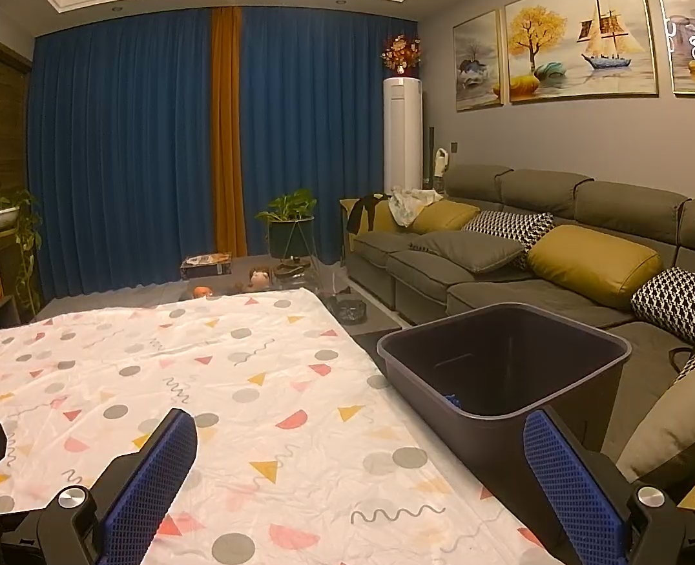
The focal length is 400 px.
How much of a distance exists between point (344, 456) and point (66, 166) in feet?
11.541

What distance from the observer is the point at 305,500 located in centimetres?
28.3

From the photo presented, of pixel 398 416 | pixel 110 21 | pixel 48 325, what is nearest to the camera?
pixel 398 416

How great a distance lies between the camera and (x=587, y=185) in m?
1.789

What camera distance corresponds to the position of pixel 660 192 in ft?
4.559

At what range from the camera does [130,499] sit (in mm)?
67

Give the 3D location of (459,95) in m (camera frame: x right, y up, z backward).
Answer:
(0.919, 1.569, -2.985)

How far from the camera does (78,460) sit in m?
0.300

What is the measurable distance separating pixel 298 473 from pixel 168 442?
0.256 meters

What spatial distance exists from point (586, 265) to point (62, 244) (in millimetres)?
3720

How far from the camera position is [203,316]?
2.210 feet

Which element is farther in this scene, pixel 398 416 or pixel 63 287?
pixel 63 287

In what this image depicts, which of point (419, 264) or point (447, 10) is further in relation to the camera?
point (447, 10)

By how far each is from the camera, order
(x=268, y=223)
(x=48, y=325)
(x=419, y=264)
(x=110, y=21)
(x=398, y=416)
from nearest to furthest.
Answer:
(x=398, y=416), (x=48, y=325), (x=268, y=223), (x=419, y=264), (x=110, y=21)

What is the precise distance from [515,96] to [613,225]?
4.176ft

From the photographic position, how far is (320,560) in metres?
0.224

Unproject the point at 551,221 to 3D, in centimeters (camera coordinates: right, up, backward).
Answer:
(107.1, 33.2, -189.3)

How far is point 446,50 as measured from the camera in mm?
3005

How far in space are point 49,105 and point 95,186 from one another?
3.018ft

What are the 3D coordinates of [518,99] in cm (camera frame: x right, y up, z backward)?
(115.5, 127.5, -235.5)

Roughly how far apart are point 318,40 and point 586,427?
12.065 ft

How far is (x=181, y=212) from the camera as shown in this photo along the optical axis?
3.116 meters

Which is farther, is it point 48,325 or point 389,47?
point 389,47
